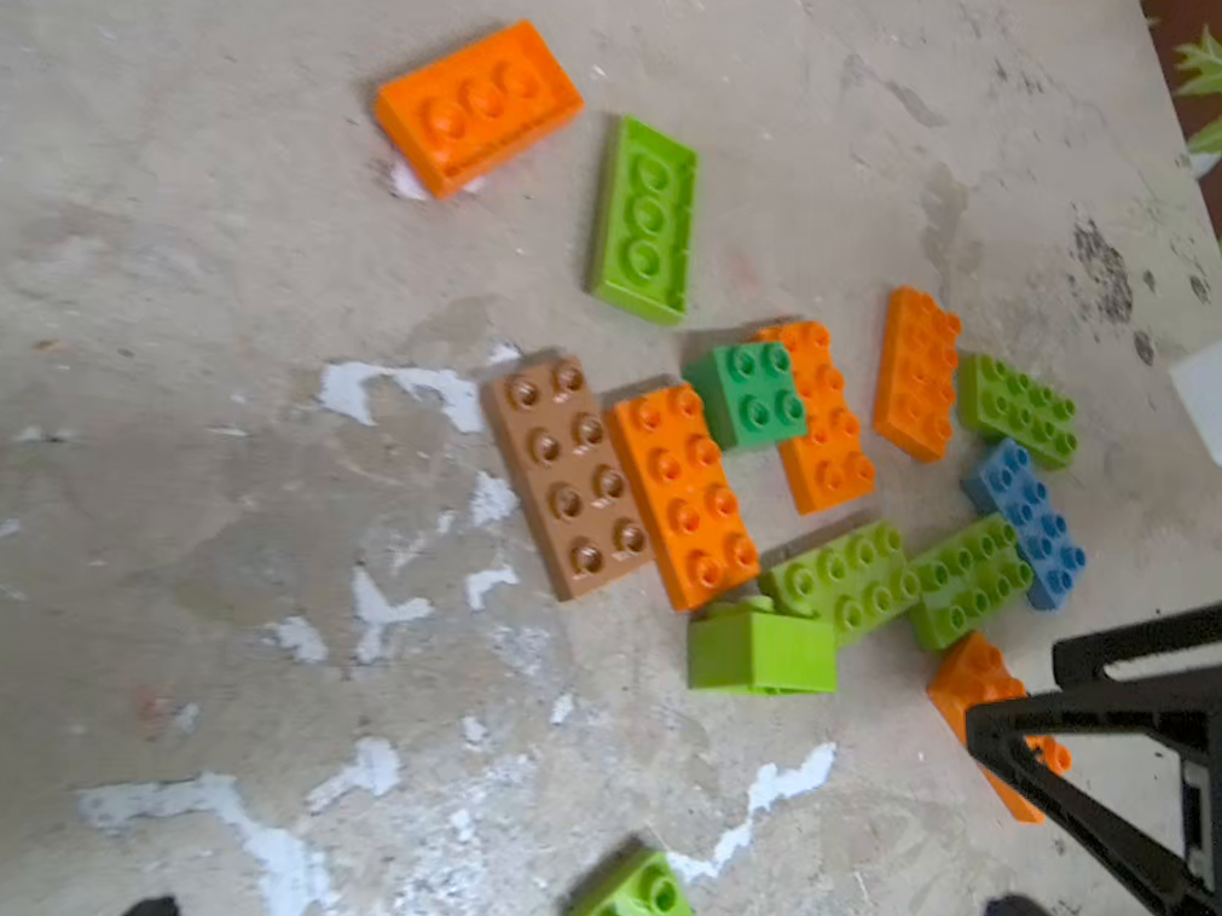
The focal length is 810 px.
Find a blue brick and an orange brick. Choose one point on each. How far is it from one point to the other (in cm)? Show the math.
Blue brick: pixel (1007, 491), depth: about 34.1 cm
Orange brick: pixel (492, 98), depth: about 25.3 cm
Gap across the image: about 23.5 cm
Depth gap = 34.1 - 25.3 = 8.8 cm
Total distance = sqrt(gap across the image^2 + depth gap^2) = sqrt(23.5^2 + 8.8^2) = 25.1 cm
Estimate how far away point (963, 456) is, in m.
0.348
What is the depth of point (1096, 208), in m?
0.459
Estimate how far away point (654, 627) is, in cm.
25.2
